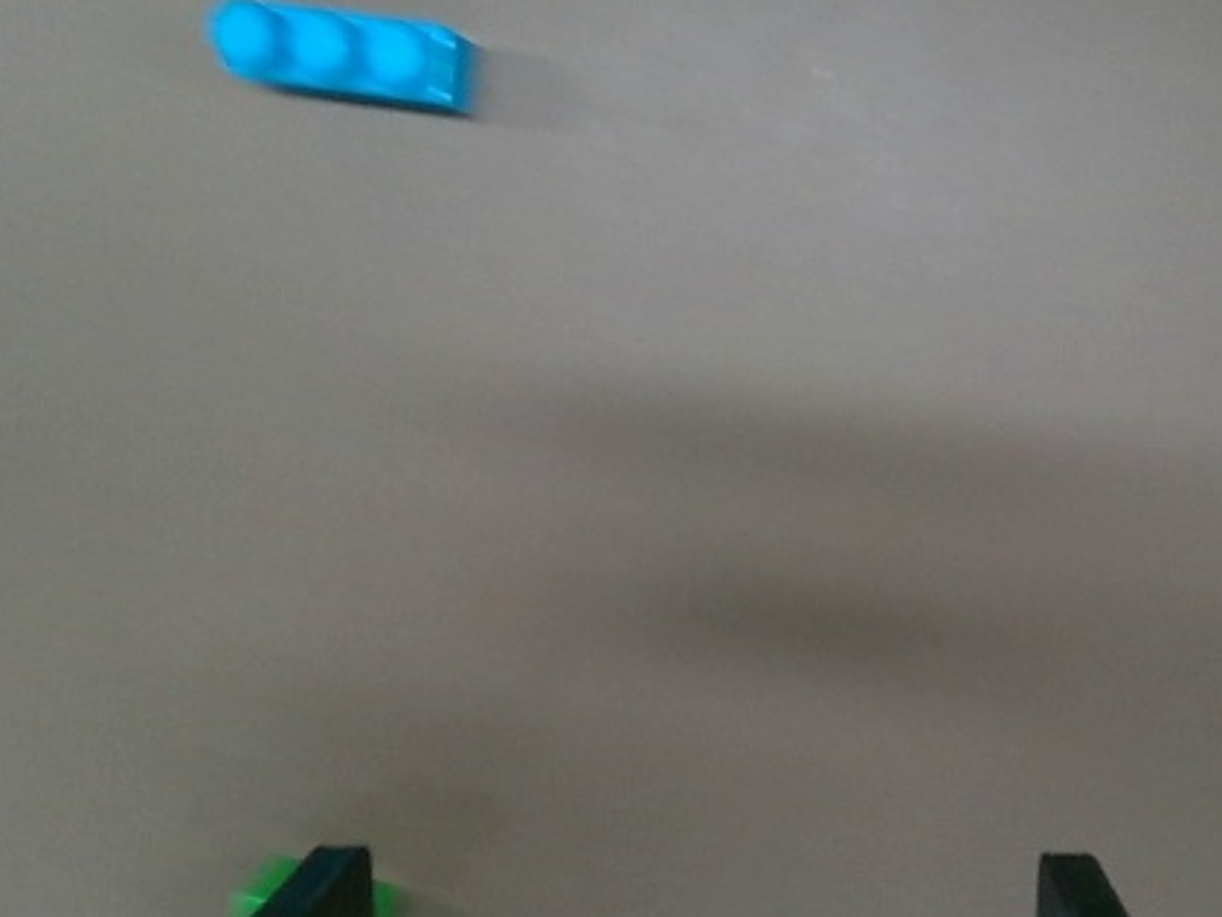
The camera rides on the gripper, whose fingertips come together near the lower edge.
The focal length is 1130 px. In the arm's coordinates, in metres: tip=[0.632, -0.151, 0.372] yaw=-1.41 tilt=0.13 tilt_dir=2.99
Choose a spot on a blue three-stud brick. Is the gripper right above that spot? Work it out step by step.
Blue three-stud brick: at (338, 53)
Going straight down, the gripper lands at: (790, 415)
Gap right in the picture ≈ -0.181 m
Gap up in the picture ≈ 0.161 m
Picture right, in the arm's axes = (cos(yaw), sin(yaw)) = (cos(-1.41), sin(-1.41)) = (0.160, -0.987)
Picture up, in the arm's axes = (-sin(yaw), cos(yaw)) = (0.987, 0.160)
Move = gap right × picture right + gap up × picture up = -0.181 × (0.160, -0.987) + 0.161 × (0.987, 0.160) = (0.130, 0.204) m
Goal = tip + move = (0.632, -0.151) + (0.130, 0.204) = (0.762, 0.053) m
Length of the move = √(0.130² + 0.204²) = 0.242 m
Lined up (within 0.02 m)? 0.242 ≥ 0.02, so no
